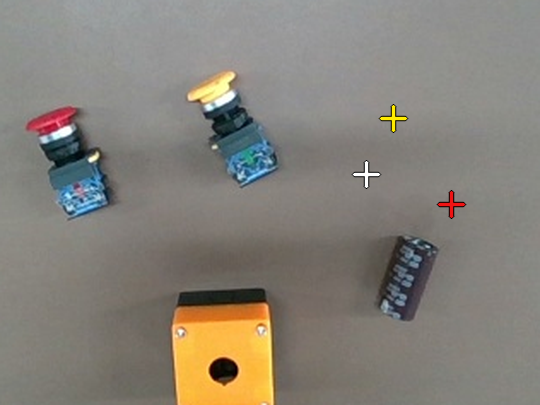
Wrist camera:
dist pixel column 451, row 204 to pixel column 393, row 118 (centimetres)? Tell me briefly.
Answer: About 8.5 cm, straight-line.
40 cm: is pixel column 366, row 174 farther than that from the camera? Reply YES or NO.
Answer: YES
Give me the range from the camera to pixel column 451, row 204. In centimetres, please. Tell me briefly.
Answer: Estimated at 53.3 cm.
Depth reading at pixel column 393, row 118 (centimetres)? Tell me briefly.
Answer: About 51.3 cm from the camera.
